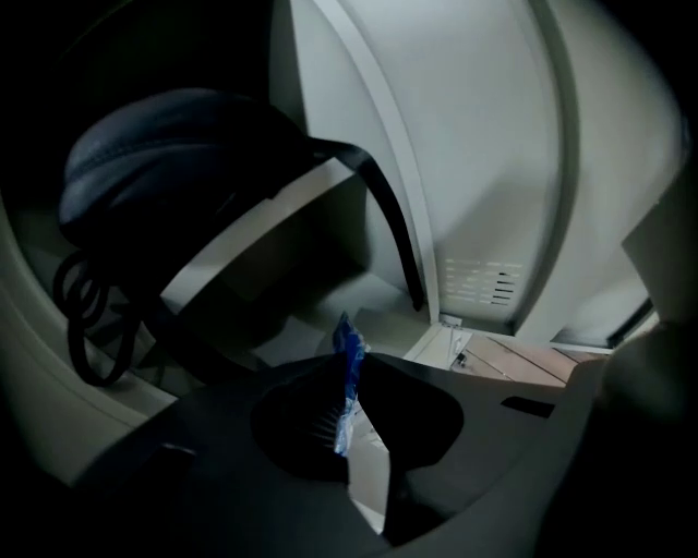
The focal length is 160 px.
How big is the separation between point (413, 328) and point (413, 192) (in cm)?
18.3

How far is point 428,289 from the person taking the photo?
6.46 inches

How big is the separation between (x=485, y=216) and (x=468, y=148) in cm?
4.6

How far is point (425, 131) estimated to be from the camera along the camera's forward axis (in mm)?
76

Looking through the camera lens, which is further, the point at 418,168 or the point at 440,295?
the point at 440,295

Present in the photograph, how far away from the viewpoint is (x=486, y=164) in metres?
0.07

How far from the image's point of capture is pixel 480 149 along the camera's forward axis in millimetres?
65

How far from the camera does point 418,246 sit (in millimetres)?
141

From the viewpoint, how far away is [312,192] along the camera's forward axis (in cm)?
12.4

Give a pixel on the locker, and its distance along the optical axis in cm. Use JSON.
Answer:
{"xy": [479, 164], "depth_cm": 7.2}

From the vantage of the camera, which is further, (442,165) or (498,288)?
(498,288)

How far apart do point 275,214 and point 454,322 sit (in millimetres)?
224

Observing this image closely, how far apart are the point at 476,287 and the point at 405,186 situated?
0.11m

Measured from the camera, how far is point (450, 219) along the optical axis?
0.11 meters

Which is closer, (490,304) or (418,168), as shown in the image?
(418,168)

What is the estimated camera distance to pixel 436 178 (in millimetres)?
95

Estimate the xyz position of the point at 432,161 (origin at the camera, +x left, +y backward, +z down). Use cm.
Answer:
(-5.3, -8.9, -7.5)

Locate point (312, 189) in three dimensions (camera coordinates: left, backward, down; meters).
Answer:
(0.031, -0.123, -0.072)
